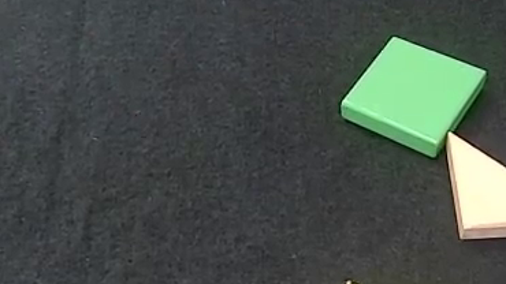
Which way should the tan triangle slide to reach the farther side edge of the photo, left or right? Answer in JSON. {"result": "left"}
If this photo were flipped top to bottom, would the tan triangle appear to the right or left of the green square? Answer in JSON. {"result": "right"}
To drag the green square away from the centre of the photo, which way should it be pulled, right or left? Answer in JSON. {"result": "right"}
